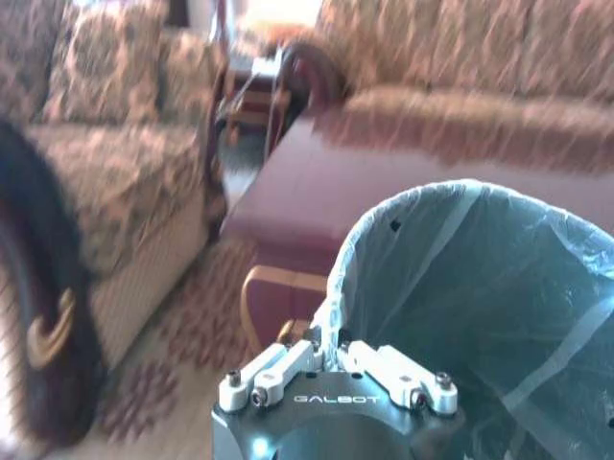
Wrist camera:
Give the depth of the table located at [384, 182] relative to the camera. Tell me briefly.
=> Along the camera's viewing axis, the table located at [384, 182] is 73.9 centimeters out.
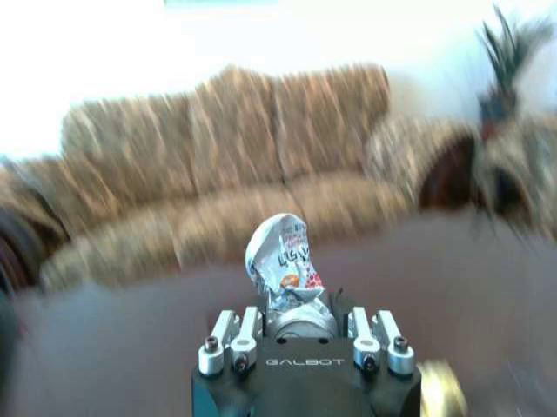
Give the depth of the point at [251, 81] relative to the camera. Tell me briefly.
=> Along the camera's viewing axis, the point at [251, 81] is 179.4 centimeters out.
